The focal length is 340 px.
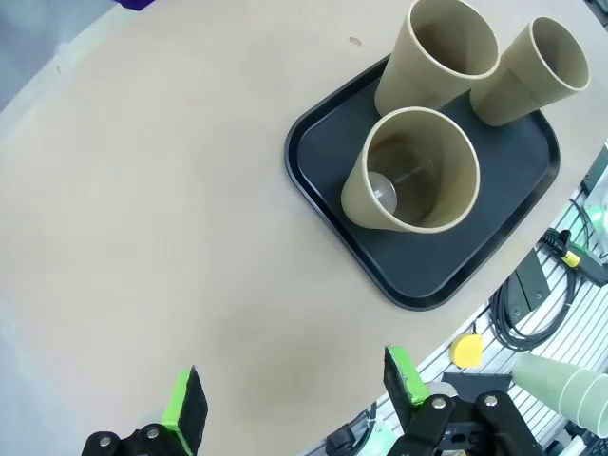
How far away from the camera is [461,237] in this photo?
14.72 inches

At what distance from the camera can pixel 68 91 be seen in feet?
1.155

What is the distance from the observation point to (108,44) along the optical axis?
0.355 metres

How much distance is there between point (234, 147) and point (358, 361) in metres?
0.277

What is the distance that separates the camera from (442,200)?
0.293 meters

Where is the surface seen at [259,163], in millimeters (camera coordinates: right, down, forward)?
(-42, -77, 366)

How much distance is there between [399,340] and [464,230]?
0.149 m

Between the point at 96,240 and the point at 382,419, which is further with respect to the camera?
the point at 382,419

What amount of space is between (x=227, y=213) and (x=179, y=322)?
134mm

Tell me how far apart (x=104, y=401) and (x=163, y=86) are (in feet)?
1.304

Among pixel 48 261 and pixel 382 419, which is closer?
pixel 48 261

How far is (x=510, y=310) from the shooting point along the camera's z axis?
1.685ft

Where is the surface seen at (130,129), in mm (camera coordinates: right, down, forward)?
(-196, -123, 358)

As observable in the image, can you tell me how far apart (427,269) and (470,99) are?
0.726 feet

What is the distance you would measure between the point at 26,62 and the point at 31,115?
1.481 meters

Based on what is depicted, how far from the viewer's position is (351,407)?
1.218 feet

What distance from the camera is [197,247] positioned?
1.189 feet

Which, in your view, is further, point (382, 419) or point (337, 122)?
point (382, 419)

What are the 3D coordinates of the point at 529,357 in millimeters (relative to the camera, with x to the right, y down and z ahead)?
(427, 226, 507)

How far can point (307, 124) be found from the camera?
36.2 centimetres

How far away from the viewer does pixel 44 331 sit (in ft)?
1.150
